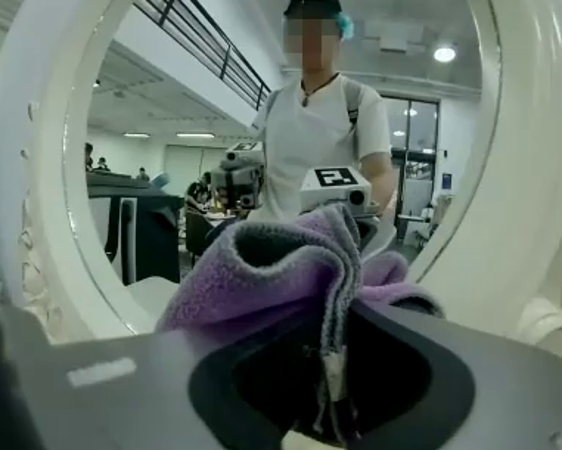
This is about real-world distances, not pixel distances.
Give an estimate of the distance between the spot at (348, 102) and the spot at (152, 226).
0.892 m.
Can you tell me which is farther away, the spot at (257, 31) or the spot at (348, 102)?
The spot at (257, 31).
So how far is the spot at (543, 157) from the spot at (493, 78)?
0.068 m.
How far does the spot at (238, 275) lie from the point of view of this shot?
0.090 m.
What distance is the spot at (539, 230) from the camera at?
0.070 m.
Report the depth value at the spot at (493, 78).
0.086 m.
The spot at (543, 157) nearer to the lens than the spot at (152, 226)?
Yes.
